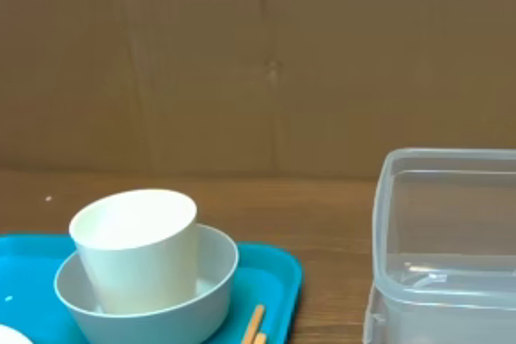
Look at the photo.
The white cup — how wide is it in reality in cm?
6.6
